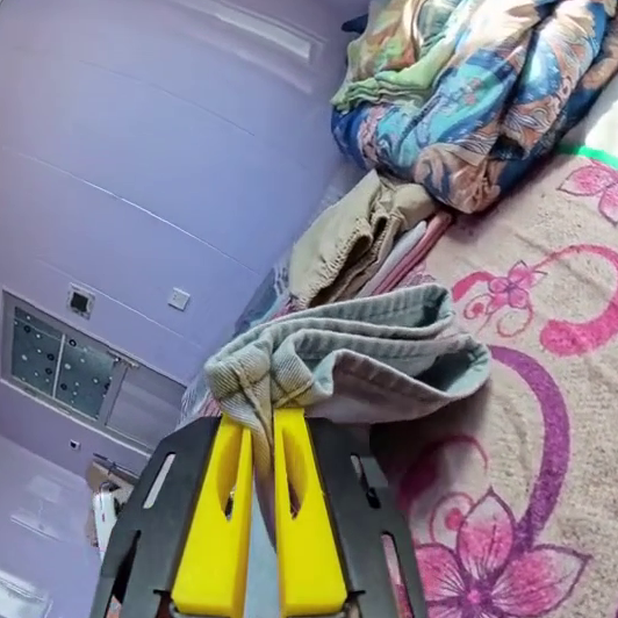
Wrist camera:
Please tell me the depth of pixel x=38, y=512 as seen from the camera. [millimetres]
1666 millimetres
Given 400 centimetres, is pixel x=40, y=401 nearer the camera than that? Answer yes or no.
yes
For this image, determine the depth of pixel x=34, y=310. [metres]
1.551 metres
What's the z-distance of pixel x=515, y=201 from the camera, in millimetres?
353 millimetres
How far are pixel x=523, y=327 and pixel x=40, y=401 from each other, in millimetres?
2670 millimetres
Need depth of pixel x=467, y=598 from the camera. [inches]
5.4 inches
